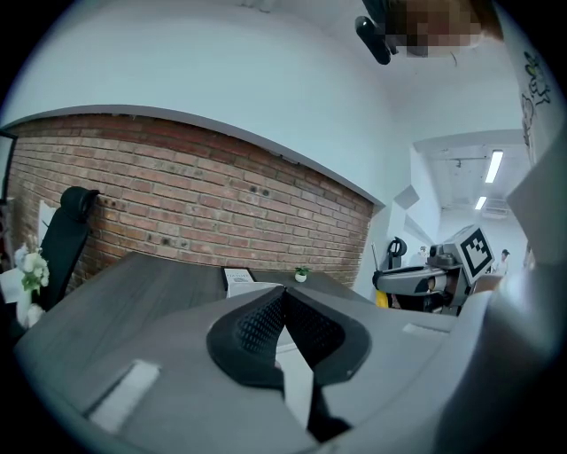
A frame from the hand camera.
Q: Point column 283, row 284 and point column 349, row 230: which is further from the camera? Answer in JSON.
A: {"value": "point column 349, row 230"}
Q: Find the depth of point column 210, row 277. Give it in cm. Answer in JSON.
A: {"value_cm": 50.9}
Q: What's the as-the-crow-flies distance from point column 381, row 185 to point column 210, row 277 (cm)? Answer in JSON.
A: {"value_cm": 133.5}
Q: Please report the distance between the lens and point column 381, row 185. Give it in cm. Answer in JSON.
A: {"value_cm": 95.9}
Q: How far away from the viewer does point column 234, row 119 sit (cm)? Answer in JSON.
A: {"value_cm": 47.0}
Q: I want the one farther from the camera, point column 346, row 269 or point column 266, row 105. Answer in JSON.
A: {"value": "point column 346, row 269"}
